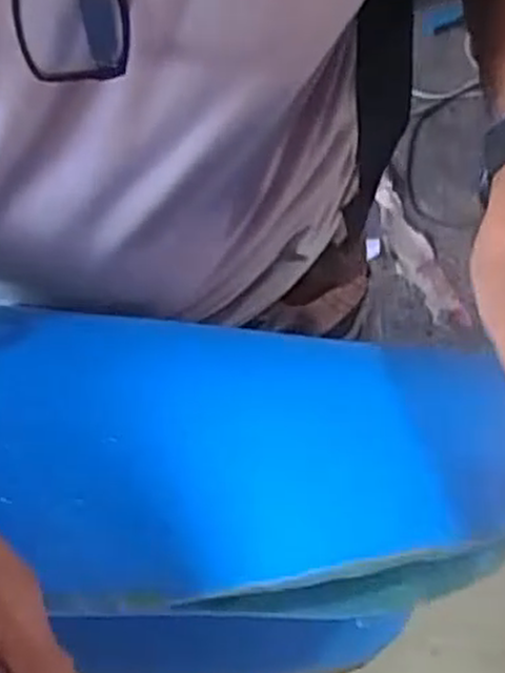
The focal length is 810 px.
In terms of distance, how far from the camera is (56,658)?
304 mm

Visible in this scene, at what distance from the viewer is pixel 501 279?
0.31m

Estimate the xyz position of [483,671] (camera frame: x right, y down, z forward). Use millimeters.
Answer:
(204, 296, 776)

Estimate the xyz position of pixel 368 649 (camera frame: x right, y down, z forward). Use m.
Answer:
(0.101, 0.273, 0.759)

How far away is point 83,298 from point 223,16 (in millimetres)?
202

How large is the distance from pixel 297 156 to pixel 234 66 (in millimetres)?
131

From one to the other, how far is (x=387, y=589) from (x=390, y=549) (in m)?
0.02

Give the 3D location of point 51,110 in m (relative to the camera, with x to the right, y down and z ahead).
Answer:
(-0.079, -0.089, 0.307)

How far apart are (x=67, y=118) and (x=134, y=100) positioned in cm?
2.8

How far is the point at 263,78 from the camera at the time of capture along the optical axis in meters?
0.32

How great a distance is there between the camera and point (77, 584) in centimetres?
33.6

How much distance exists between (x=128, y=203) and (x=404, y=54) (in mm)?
138

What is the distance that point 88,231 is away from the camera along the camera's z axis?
0.37 meters

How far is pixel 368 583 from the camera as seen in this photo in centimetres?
34.5

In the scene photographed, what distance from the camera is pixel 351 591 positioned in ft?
1.15

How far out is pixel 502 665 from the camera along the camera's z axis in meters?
0.78

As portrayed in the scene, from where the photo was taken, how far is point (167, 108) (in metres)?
0.32

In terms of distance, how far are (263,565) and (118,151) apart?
18.0 centimetres
